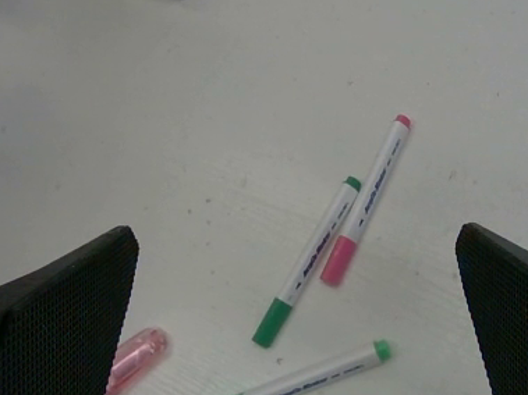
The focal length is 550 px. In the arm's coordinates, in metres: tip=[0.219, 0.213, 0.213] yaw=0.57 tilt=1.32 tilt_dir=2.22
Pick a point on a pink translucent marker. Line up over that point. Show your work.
Pink translucent marker: at (142, 349)
Going straight down, the gripper lands at: (396, 328)
Offset right in the picture ≈ -0.164 m
Offset up in the picture ≈ -0.009 m
Picture right, in the arm's axes = (cos(yaw), sin(yaw)) = (cos(0.57), sin(0.57)) = (0.842, 0.540)
Picture up, in the arm's axes = (-sin(yaw), cos(yaw)) = (-0.540, 0.842)
Move = offset right × picture right + offset up × picture up = -0.164 × (0.842, 0.540) + (-0.009) × (-0.540, 0.842) = (-0.133, -0.096) m
Goal = tip + move = (0.219, 0.213) + (-0.133, -0.096) = (0.086, 0.117) m
Distance to move = √((-0.133)² + (-0.096)²) = 0.164 m
Lined up already (within 0.02 m)? 0.164 ≥ 0.02, so no
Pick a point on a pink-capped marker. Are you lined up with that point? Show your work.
Pink-capped marker: at (387, 157)
Going straight down, the gripper lands at: (396, 328)
Offset right in the picture ≈ 0.003 m
Offset up in the picture ≈ 0.109 m
Picture right, in the arm's axes = (cos(yaw), sin(yaw)) = (cos(0.57), sin(0.57)) = (0.842, 0.540)
Picture up, in the arm's axes = (-sin(yaw), cos(yaw)) = (-0.540, 0.842)
Move = offset right × picture right + offset up × picture up = 0.003 × (0.842, 0.540) + 0.109 × (-0.540, 0.842) = (-0.056, 0.093) m
Goal = tip + move = (0.219, 0.213) + (-0.056, 0.093) = (0.163, 0.306) m
Distance to move = √((-0.056)² + 0.093²) = 0.109 m
Lined up (within 0.02 m)? 0.109 ≥ 0.02, so no
